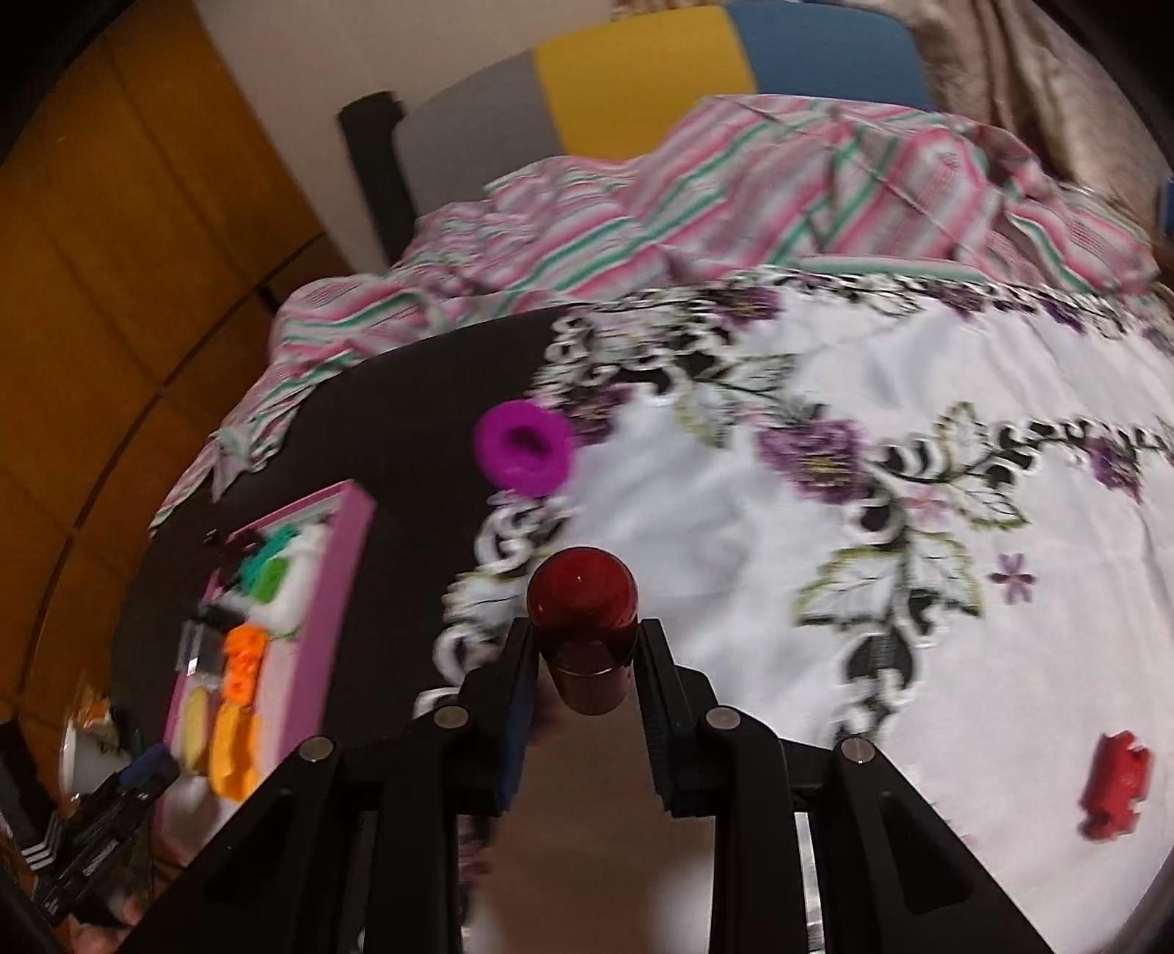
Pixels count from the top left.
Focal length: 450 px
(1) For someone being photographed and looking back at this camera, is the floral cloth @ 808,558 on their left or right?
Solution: left
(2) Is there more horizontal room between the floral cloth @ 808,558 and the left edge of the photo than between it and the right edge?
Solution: yes
